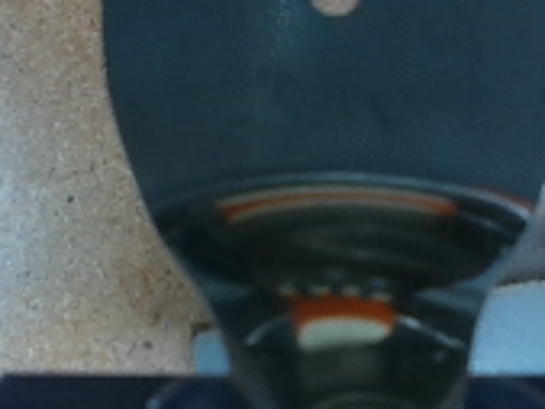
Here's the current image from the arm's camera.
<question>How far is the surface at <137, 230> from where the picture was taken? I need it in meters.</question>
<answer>approx. 0.257m</answer>
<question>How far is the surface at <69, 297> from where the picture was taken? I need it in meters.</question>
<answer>approx. 0.256m</answer>
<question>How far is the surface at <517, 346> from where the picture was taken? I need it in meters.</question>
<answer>approx. 0.205m</answer>
